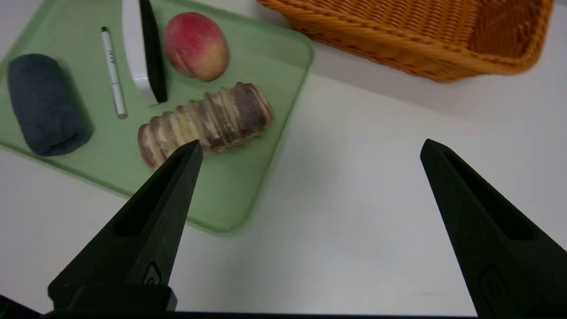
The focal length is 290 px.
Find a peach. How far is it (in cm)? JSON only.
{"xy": [195, 44], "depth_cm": 30.4}
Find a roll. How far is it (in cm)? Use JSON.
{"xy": [208, 119], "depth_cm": 30.5}
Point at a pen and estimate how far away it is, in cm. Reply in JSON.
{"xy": [113, 71], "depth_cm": 36.5}
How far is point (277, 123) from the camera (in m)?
0.347
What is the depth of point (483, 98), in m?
0.350
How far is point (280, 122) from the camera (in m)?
0.347
